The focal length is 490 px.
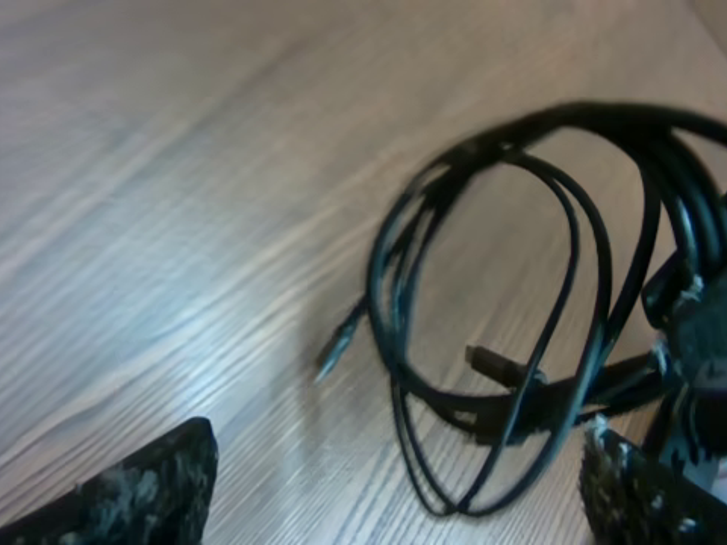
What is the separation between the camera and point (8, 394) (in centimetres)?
28.7

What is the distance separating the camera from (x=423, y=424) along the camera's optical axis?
373 millimetres

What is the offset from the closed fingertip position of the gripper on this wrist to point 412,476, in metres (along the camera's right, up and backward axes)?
(0.029, -0.116, -0.265)

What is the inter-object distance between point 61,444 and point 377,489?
19.8 centimetres

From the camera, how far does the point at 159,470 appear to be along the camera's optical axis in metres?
0.077

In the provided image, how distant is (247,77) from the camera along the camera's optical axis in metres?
0.391

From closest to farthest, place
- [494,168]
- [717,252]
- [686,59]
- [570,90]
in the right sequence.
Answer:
[717,252], [494,168], [570,90], [686,59]

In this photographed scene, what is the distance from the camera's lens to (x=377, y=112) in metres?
0.429

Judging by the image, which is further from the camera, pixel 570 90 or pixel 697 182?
pixel 570 90

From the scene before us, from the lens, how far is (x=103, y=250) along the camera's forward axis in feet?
1.060

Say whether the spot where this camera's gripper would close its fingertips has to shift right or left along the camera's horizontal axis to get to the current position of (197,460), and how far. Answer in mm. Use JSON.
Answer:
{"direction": "left", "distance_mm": 37}

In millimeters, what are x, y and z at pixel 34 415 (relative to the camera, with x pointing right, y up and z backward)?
(-183, -80, -289)

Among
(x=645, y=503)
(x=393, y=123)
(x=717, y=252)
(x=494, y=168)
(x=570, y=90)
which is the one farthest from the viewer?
(x=570, y=90)

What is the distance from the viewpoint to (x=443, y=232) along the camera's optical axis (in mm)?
424

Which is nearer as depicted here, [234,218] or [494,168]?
[234,218]

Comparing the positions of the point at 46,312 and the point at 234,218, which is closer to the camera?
the point at 46,312

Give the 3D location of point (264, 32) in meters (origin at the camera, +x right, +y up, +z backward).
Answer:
(-0.080, 0.195, -0.407)

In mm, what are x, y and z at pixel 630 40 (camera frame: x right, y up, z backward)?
(351, 306, -614)

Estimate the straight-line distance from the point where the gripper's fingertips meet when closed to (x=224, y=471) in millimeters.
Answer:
257

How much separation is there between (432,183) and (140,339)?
0.854 ft

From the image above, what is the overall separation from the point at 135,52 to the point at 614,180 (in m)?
0.476

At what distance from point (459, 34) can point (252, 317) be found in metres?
0.356

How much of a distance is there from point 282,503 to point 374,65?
1.184ft

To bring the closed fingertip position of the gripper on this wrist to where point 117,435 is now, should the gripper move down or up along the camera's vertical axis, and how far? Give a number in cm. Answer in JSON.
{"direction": "down", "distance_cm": 6.2}

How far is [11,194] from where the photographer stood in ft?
1.024

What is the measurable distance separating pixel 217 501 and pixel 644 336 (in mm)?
427

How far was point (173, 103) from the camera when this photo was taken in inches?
14.31
